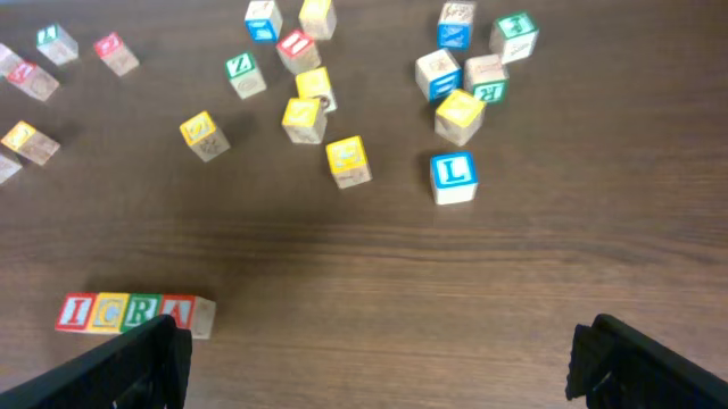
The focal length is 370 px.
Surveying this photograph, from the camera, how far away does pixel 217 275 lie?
32.5cm

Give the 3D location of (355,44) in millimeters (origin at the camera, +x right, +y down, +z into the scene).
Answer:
(-6, -181, 419)

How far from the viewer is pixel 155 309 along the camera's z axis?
0.948ft

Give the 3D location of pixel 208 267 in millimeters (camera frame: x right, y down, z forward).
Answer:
(-136, 57, 330)

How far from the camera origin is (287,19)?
45.7cm

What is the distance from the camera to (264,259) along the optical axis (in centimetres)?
32.4

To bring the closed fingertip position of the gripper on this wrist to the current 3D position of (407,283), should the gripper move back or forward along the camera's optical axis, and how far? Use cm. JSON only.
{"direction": "forward", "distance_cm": 20.1}

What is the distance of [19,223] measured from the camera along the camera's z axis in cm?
38.5

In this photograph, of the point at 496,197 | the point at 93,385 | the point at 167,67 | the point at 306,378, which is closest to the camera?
the point at 93,385

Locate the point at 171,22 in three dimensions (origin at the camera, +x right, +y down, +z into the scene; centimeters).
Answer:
(-25.6, -24.5, 49.3)

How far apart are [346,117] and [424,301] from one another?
198mm

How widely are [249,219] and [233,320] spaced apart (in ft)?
0.298

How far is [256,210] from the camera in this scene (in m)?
0.346

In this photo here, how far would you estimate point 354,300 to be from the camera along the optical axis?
297mm

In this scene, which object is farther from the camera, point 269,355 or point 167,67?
point 167,67

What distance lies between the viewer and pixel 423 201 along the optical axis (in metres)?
0.324

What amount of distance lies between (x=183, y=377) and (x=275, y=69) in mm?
390

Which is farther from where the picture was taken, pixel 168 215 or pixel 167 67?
pixel 167 67

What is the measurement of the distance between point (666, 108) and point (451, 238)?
0.747ft

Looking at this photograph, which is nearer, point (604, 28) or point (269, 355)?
point (269, 355)

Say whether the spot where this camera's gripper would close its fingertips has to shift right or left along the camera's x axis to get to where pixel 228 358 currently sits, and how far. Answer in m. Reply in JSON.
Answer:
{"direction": "left", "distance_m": 0.106}

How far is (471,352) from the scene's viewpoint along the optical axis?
0.268 m

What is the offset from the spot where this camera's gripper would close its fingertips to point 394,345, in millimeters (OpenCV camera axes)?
(25, 73, 183)

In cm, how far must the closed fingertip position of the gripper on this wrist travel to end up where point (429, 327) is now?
20.1

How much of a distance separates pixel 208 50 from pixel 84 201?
0.740 feet

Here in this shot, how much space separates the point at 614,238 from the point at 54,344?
1.574 feet

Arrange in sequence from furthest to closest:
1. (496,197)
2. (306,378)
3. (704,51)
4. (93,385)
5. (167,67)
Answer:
(167,67)
(704,51)
(496,197)
(306,378)
(93,385)
